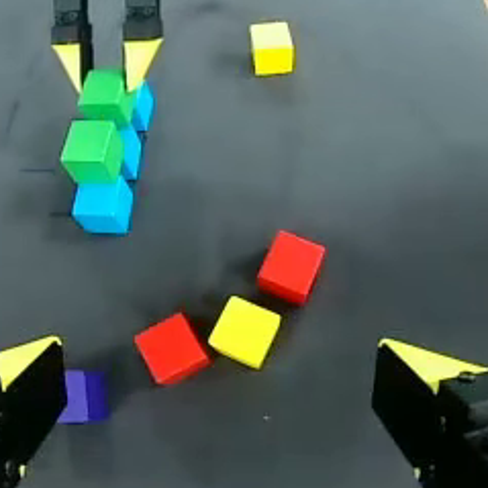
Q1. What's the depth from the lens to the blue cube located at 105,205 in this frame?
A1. 26.5 centimeters

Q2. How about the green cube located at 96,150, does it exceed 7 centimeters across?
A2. nope

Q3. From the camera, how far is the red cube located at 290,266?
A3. 23.6 centimeters

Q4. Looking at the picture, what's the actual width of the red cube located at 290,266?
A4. 3.0 centimeters

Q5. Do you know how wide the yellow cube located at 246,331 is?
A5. 3.1 centimeters

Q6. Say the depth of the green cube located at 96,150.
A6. 25.0 centimeters

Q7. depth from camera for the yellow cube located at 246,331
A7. 22.1 centimeters

